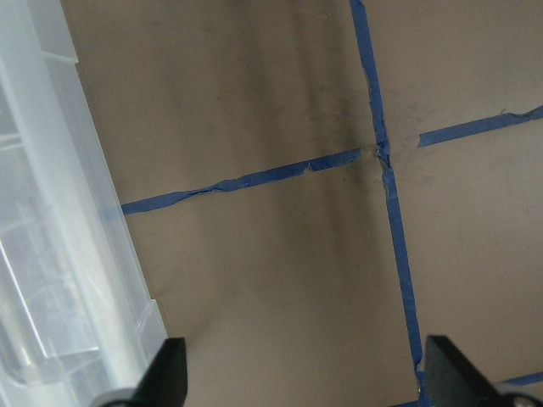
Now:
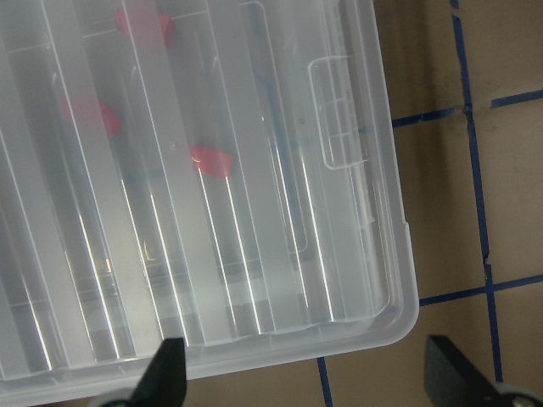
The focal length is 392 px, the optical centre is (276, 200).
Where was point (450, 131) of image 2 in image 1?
[354, 184]
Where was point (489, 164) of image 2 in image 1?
[418, 233]
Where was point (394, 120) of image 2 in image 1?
[265, 172]
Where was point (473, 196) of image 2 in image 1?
[396, 279]
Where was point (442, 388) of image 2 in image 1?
on the gripper
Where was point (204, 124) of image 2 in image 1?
out of view
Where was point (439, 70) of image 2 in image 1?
[332, 90]
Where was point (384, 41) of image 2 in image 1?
[238, 45]
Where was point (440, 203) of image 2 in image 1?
[346, 291]
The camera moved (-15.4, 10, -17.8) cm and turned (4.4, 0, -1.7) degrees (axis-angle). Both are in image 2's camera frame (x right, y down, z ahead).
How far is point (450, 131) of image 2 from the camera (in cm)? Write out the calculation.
Match in image 1: (354, 184)
Lens distortion: small
Without the rotation = (354, 184) rotated by (-4.4, 0, 1.7) degrees = (354, 216)
Disparity in x = 354 - 450 = -96 px
Pixels from centre = 354 - 276 = 78 px
Depth = (focal length * move right - pixels from centre * move ahead) / disparity = (392 * (-15.4) - 78 * (-17.8)) / (-96) = (-6036.8 - (-1388.4)) / (-96) = -4648.4 / (-96) = 48.4 cm
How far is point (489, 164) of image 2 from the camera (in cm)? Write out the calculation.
Match in image 1: (418, 233)
Lens distortion: small
Without the rotation = (418, 233) rotated by (-4.4, 0, 1.7) degrees = (418, 268)
Disparity in y = 268 - 164 = 104 px
Pixels from centre = 268 - 200 = 68 px
Depth = (focal length * move down - pixels from centre * move ahead) / disparity = (392 * 10 - 68 * (-17.8)) / 104 = (3920 - (-1210.4)) / 104 = 5130.4 / 104 = 49.3 cm
